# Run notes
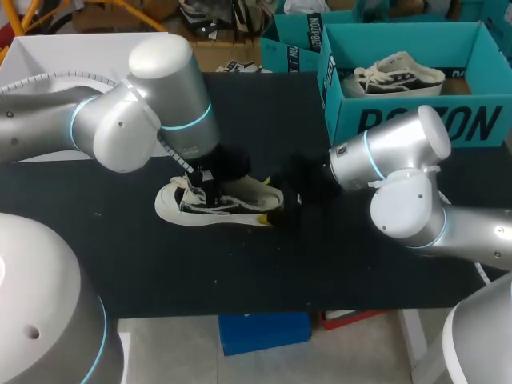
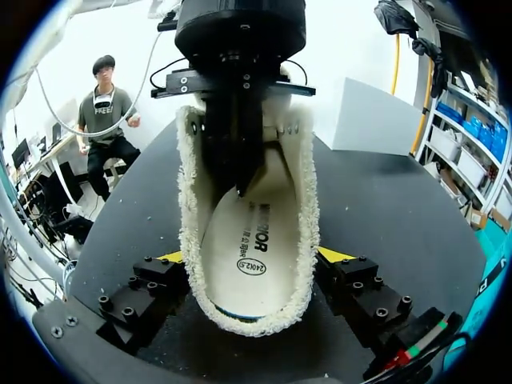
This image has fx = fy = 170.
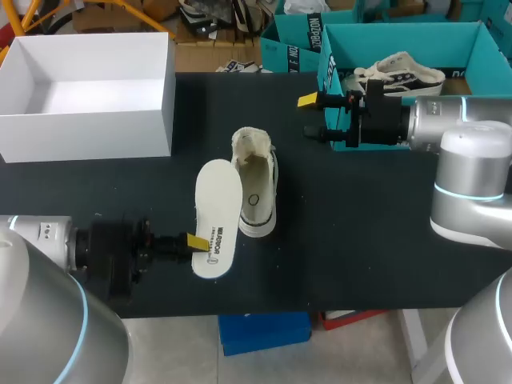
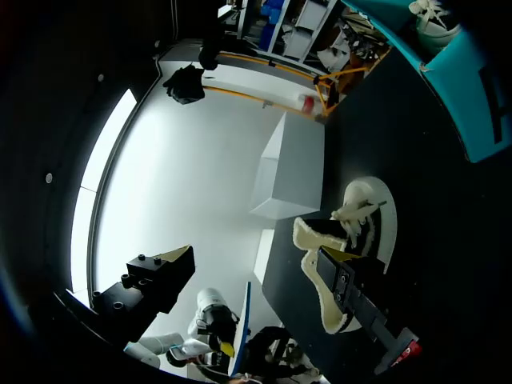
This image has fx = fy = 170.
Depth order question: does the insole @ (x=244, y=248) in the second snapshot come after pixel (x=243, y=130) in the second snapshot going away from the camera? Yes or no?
no
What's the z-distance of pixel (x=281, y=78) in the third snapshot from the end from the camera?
11.8 cm or so.
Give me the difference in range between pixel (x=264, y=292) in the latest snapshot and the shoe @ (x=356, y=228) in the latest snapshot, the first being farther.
Estimated 48.4 cm.
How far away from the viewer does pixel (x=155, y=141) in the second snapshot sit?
Looks like 32.3 cm.
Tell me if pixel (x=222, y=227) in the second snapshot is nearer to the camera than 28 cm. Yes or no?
yes
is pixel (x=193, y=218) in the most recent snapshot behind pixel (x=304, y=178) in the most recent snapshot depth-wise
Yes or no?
yes
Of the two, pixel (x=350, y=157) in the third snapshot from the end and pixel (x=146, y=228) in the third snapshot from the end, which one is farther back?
That's pixel (x=350, y=157) in the third snapshot from the end.
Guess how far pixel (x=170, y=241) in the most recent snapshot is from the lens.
The depth is 143.3 cm.
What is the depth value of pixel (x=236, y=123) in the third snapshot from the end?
Its depth is about 12.4 cm.
